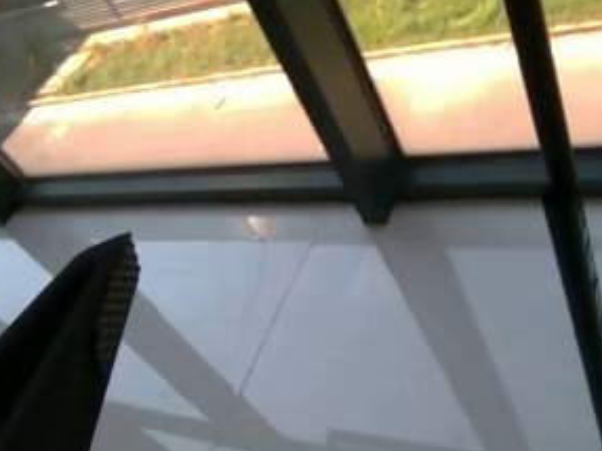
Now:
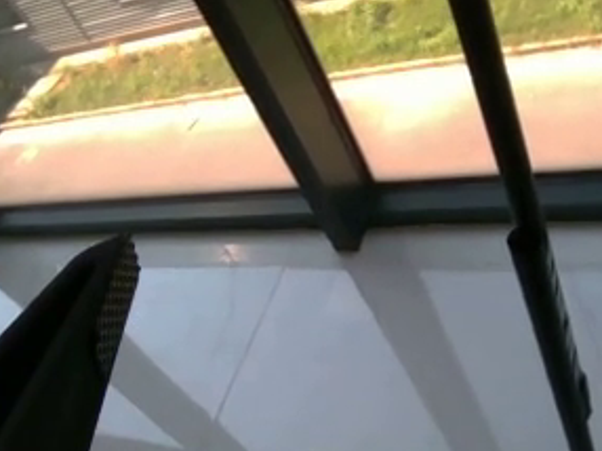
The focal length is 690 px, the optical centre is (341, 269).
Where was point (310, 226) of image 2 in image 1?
[340, 199]
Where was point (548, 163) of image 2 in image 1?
[581, 137]
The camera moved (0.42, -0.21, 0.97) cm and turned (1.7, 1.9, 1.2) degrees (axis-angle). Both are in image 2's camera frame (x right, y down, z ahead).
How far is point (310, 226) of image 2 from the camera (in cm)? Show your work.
In image 1: (340, 199)
Lens distortion: small
Corrected for the turn = (340, 199) rotated by (-1.7, -1.9, -1.2) degrees = (316, 220)
Disparity in x = 316 - 310 = 6 px, too small to triangulate
Depth by eye: about 126.4 cm
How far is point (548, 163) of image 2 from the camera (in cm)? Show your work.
In image 1: (581, 137)
Lens distortion: small
Corrected for the turn = (581, 137) rotated by (-1.7, -1.9, -1.2) degrees = (552, 155)
Disparity in y = 155 - 163 = -8 px, too small to triangulate
Depth by eye: about 110.6 cm
